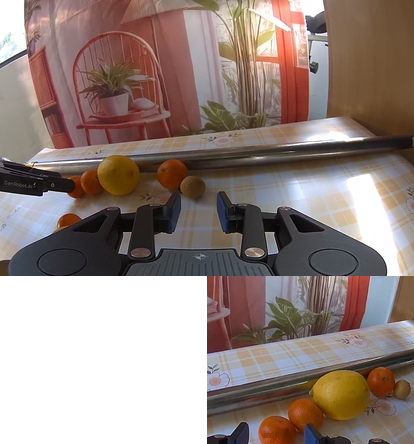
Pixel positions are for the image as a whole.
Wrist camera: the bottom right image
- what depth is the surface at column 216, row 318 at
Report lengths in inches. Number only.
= 21.6
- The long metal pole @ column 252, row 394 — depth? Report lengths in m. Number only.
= 0.205
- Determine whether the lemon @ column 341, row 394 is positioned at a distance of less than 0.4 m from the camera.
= Yep
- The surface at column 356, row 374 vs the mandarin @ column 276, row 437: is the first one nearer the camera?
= Nope
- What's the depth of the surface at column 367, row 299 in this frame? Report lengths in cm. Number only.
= 73.2
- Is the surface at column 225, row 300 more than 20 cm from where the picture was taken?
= Yep
